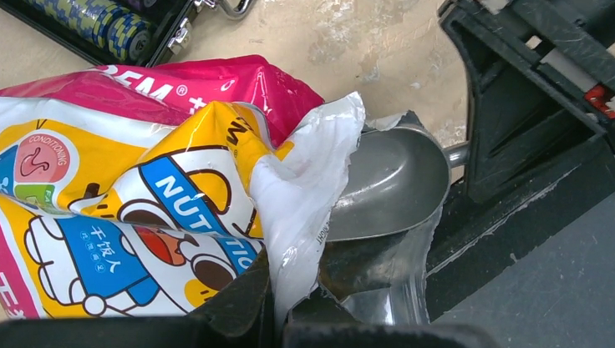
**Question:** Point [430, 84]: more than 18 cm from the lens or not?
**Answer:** Yes.

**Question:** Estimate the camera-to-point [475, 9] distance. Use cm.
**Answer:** Its depth is about 17.2 cm.

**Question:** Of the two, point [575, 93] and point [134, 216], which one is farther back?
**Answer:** Point [575, 93] is the more distant one.

